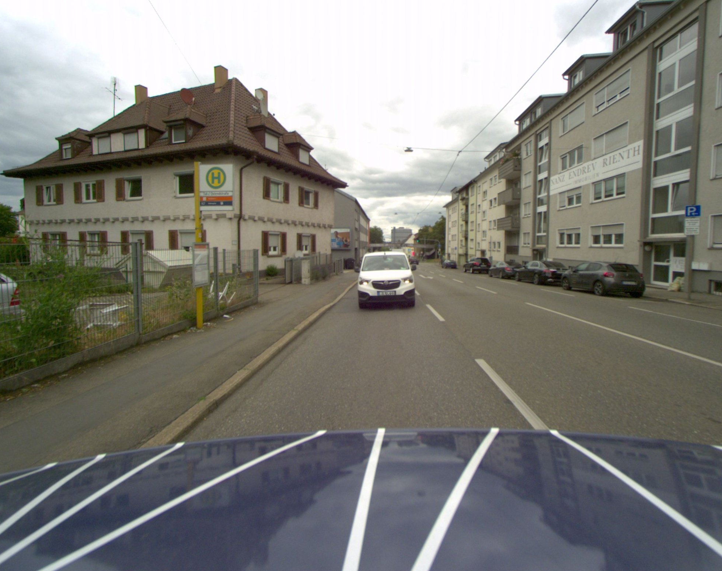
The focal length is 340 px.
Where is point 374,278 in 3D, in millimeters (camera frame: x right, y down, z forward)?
(448, -221, 10150)

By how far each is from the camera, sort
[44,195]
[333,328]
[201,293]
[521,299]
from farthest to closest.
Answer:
1. [44,195]
2. [521,299]
3. [333,328]
4. [201,293]

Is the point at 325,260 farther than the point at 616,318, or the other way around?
the point at 325,260

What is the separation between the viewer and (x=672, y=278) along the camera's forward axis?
14.7 metres

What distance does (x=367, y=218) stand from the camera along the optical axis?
221 ft

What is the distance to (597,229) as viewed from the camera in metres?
19.7

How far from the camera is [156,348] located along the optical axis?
242 inches

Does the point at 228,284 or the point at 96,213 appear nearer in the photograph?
the point at 228,284

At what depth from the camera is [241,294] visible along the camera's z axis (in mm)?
9964

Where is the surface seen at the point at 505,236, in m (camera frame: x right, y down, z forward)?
(15.82, -5.32, 35.16)

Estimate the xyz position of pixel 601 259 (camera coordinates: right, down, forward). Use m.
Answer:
(14.56, -1.54, 19.26)

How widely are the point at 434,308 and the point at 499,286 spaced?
360 inches

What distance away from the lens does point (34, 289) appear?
417 cm

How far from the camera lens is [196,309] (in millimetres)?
6997

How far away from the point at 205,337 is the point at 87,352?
2.18 m

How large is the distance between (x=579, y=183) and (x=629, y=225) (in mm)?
5831

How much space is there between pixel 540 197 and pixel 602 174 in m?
8.58

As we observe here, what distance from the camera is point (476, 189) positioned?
1854 inches

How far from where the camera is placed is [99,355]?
5.01m

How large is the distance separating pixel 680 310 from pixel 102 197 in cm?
2753

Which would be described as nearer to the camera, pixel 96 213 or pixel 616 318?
pixel 616 318

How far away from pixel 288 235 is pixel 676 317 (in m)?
17.7

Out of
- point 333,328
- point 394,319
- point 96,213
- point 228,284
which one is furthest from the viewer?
point 96,213
